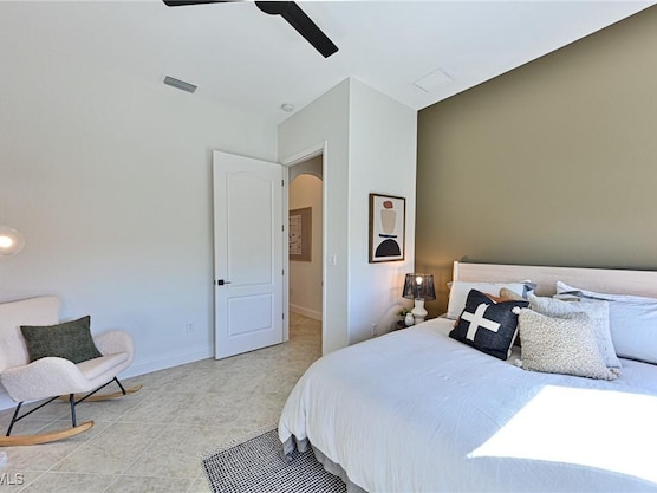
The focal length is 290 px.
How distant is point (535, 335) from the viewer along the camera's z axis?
1607 mm

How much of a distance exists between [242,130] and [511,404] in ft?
11.3

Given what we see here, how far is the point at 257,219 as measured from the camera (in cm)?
339

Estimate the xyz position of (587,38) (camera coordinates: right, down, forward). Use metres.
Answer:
(1.97, -1.58, 2.25)

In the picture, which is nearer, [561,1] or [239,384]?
[561,1]

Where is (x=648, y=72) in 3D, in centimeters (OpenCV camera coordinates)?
(219, -119, 203)

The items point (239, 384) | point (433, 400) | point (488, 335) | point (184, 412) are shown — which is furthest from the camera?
point (239, 384)

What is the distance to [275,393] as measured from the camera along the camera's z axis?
8.03 feet

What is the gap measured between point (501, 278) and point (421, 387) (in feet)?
5.75

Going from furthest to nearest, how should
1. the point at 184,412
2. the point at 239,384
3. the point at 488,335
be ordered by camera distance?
the point at 239,384, the point at 184,412, the point at 488,335

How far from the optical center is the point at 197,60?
2.45m

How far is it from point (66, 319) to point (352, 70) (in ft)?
10.7

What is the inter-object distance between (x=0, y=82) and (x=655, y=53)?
4717 mm

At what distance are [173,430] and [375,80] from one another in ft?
10.7

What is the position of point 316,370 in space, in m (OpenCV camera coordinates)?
(-0.07, 0.69, 1.61)

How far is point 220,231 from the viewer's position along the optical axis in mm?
3118

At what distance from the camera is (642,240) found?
81.4 inches

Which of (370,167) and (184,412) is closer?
(184,412)

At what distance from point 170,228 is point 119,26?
165 centimetres

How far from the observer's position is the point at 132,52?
91.9 inches

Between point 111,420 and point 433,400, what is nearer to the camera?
point 433,400

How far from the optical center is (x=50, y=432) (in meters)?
1.88

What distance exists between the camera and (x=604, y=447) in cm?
97
